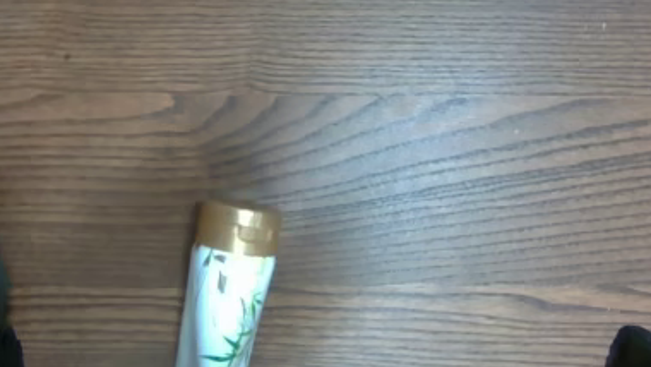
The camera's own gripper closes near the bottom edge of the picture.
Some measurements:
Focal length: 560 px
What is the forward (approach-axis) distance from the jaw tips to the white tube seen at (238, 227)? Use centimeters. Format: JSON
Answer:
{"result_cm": 18.5}
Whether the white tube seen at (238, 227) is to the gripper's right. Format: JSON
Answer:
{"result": false}
